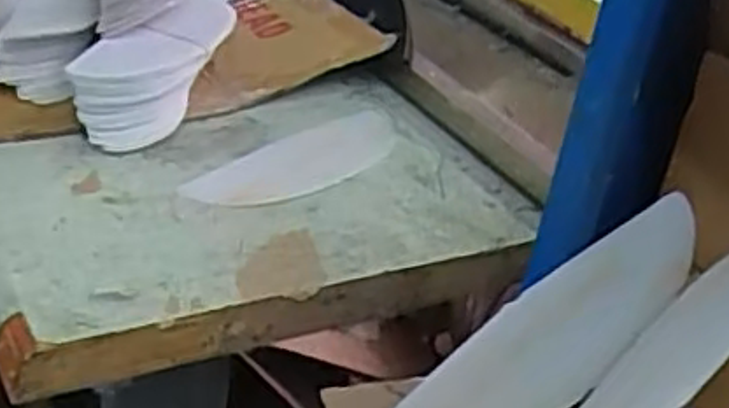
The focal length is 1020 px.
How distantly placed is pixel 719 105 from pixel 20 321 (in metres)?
0.416

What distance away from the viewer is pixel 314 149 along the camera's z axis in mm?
814

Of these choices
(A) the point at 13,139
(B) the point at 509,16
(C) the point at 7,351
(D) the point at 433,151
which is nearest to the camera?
(C) the point at 7,351

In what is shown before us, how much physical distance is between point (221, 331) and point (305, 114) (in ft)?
0.914

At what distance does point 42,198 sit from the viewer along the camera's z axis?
0.702 meters

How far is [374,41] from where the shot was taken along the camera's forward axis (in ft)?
3.026

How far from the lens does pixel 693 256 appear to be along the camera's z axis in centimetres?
60.0

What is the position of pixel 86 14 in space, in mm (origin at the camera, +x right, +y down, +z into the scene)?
(-230, -157, 835)

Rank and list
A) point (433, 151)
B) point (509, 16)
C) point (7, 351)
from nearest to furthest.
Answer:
point (7, 351), point (433, 151), point (509, 16)

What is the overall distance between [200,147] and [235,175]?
0.161 ft

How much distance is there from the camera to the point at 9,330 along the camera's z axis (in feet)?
1.929

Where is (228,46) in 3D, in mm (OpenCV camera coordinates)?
(-121, -141, 904)

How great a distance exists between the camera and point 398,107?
896 millimetres

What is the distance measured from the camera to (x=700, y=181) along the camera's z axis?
0.596 metres

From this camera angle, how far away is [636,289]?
0.610 meters

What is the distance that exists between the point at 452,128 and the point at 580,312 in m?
0.286

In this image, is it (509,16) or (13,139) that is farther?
(509,16)

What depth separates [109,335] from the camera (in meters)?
0.597

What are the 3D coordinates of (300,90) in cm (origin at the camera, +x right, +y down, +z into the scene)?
(-5.6, -10.0, 89.0)

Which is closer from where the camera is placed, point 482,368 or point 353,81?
point 482,368

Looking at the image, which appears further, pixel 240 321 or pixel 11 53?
pixel 11 53

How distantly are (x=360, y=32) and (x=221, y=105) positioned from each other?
0.533 ft

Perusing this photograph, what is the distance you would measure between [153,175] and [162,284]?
5.57 inches
